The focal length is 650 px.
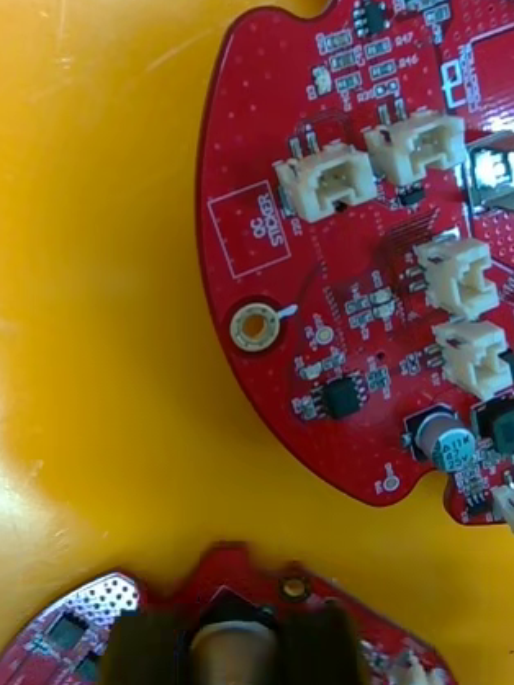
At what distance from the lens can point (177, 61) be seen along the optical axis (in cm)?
7.9

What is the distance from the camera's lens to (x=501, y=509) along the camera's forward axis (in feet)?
0.31

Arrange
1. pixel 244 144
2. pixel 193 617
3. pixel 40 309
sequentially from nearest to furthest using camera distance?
pixel 244 144
pixel 40 309
pixel 193 617

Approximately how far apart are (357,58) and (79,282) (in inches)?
1.84

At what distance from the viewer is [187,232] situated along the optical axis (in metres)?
0.09

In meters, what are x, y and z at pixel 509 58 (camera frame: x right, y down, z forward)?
(0.029, -0.033, 0.073)

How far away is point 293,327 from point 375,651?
0.07 m

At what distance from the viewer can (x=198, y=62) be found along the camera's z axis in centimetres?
7.9

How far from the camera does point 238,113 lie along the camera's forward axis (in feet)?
0.22

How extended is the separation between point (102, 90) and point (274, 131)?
0.03m

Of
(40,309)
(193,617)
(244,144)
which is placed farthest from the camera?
(193,617)

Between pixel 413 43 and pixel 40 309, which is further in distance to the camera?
pixel 40 309

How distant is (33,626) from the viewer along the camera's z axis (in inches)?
4.35

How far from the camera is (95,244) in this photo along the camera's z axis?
87 mm

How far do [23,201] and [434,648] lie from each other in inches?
4.24

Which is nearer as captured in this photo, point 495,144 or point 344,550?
point 495,144

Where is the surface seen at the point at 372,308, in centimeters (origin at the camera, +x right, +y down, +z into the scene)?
(1.4, -0.4, 7.9)

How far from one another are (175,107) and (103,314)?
0.099 ft

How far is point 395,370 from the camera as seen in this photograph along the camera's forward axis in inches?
3.29

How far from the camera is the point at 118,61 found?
0.08 m

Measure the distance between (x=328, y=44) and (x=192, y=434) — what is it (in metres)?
0.06

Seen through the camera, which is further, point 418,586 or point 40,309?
point 418,586

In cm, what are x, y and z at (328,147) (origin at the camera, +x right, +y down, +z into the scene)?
(0.8, -2.1, 7.0)
